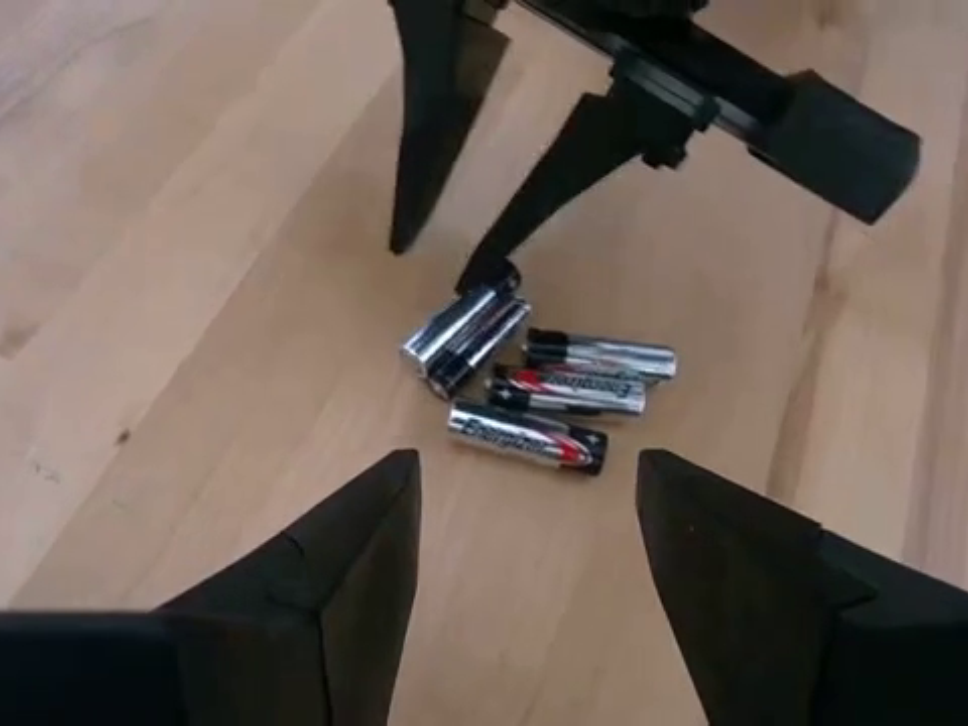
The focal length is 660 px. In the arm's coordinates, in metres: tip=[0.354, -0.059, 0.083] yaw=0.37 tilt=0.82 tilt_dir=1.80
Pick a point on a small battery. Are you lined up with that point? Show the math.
Small battery: pixel (603, 355)
Spot straight below the gripper: (464, 574)
Offset right in the picture ≈ 0.044 m
Offset up in the picture ≈ 0.070 m
Picture right, in the arm's axes = (cos(yaw), sin(yaw)) = (cos(0.37), sin(0.37)) = (0.932, 0.362)
Picture up, in the arm's axes = (-sin(yaw), cos(yaw)) = (-0.362, 0.932)
Move = offset right × picture right + offset up × picture up = 0.044 × (0.932, 0.362) + 0.070 × (-0.362, 0.932) = (0.016, 0.081) m
Goal = tip + move = (0.354, -0.059) + (0.016, 0.081) = (0.370, 0.022) m
Length of the move = √(0.016² + 0.081²) = 0.083 m
Lined up (within 0.02 m)? 0.083 ≥ 0.02, so no
